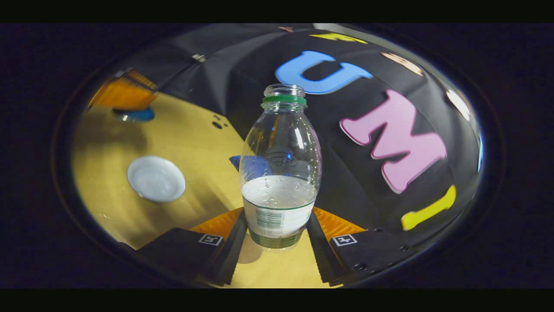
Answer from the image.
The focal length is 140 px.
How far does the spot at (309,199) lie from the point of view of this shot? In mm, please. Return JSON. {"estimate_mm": 104}
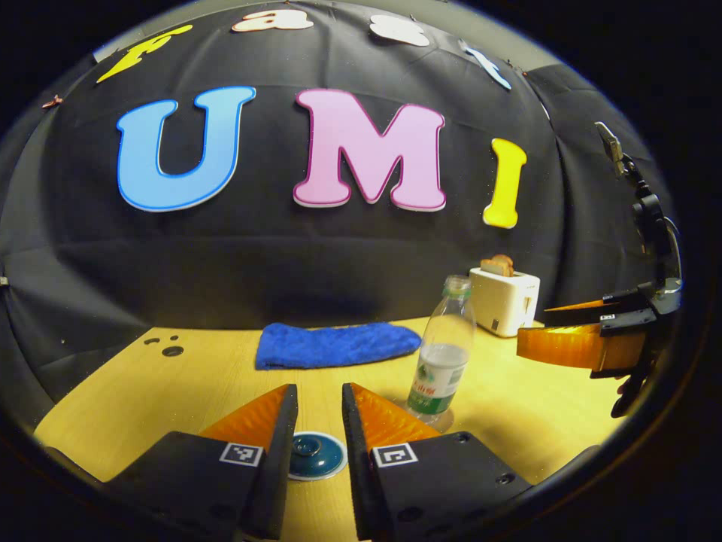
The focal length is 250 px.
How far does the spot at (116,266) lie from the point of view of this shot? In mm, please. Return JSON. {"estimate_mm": 330}
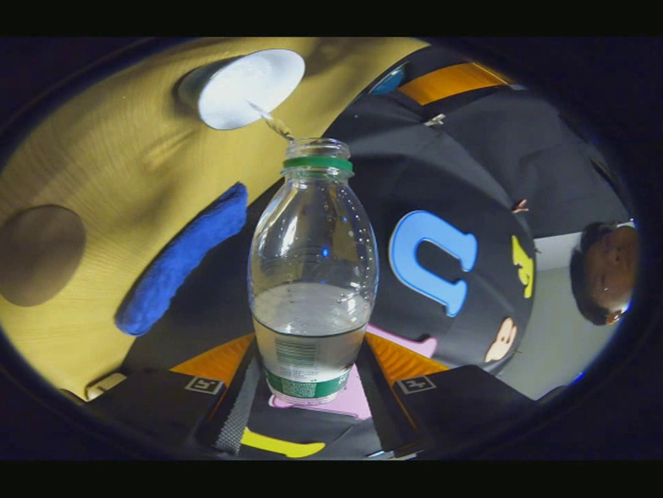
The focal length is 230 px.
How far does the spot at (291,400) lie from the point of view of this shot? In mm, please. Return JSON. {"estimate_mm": 115}
